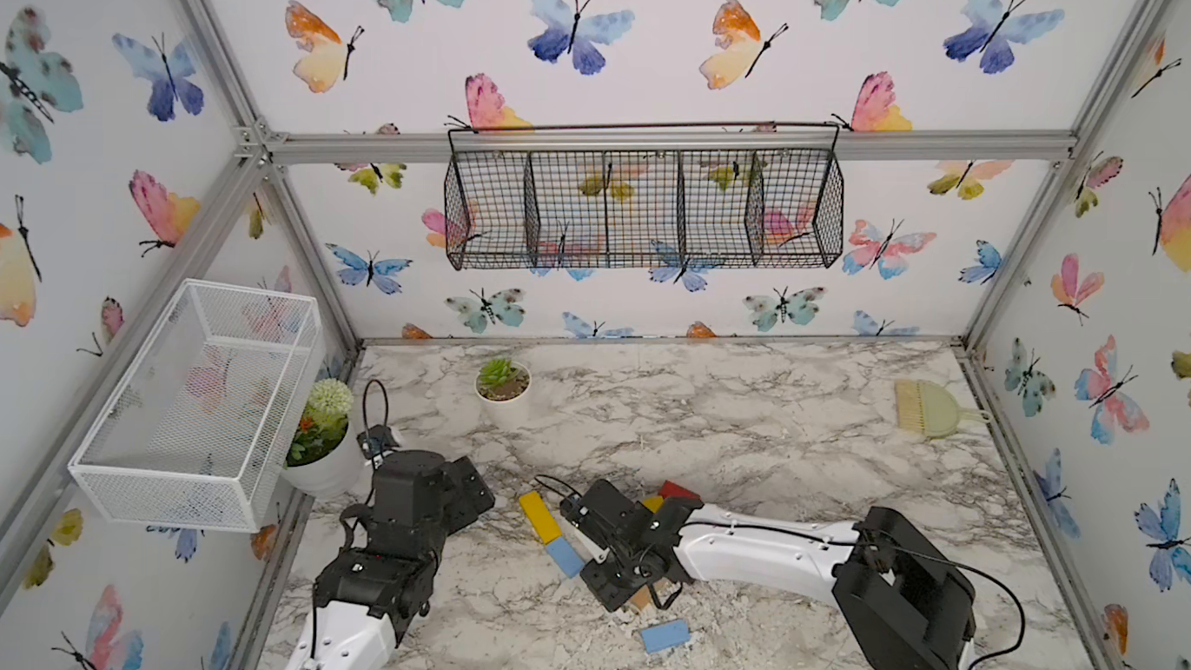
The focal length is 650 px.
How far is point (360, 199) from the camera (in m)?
1.032
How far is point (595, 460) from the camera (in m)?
1.068
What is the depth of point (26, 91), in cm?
62.9
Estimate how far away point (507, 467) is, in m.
1.058
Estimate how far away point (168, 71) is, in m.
0.802
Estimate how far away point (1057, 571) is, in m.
0.968
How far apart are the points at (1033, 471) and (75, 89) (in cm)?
139.9
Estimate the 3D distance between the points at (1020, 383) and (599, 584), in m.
0.832
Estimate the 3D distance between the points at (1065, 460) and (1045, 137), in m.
0.491
